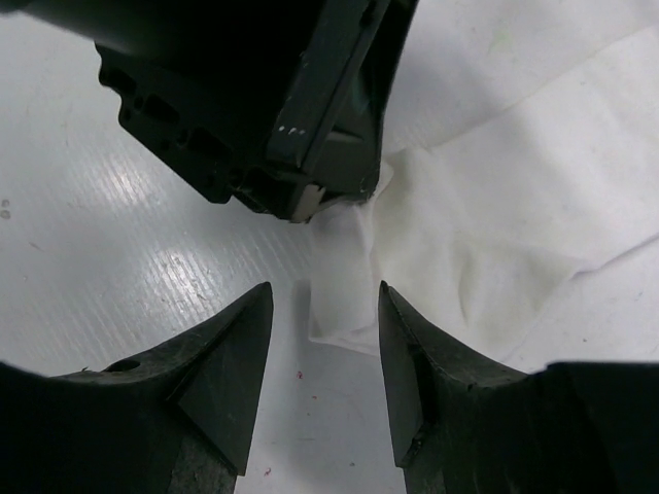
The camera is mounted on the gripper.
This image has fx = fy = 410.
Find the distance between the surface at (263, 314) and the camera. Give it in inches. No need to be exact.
5 inches
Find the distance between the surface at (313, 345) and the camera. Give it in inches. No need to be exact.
7 inches
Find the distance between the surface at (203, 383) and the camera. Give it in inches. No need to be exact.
3 inches
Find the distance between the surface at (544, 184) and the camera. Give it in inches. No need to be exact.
8 inches
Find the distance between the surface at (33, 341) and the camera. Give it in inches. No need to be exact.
7 inches
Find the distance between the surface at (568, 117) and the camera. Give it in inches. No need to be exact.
8 inches
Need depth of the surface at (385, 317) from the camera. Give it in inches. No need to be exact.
5 inches
